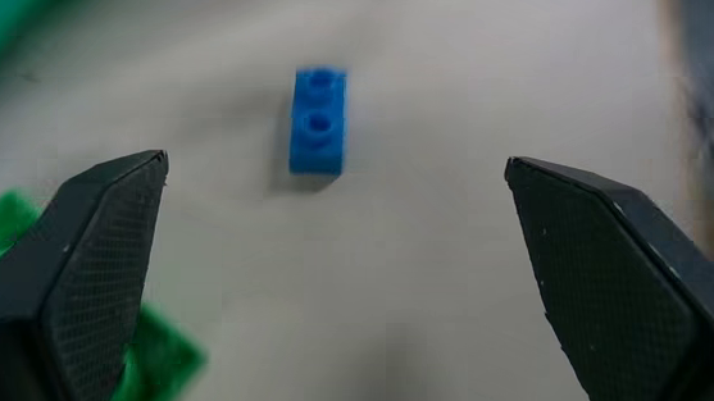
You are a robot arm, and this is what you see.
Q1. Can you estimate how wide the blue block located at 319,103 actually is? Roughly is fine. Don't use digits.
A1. Seventeen millimetres

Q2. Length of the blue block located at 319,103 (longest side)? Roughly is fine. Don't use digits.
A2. Thirty-six millimetres

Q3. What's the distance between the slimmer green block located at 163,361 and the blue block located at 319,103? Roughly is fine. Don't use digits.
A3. Eighty-seven millimetres

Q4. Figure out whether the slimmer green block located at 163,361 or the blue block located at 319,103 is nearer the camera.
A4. The slimmer green block

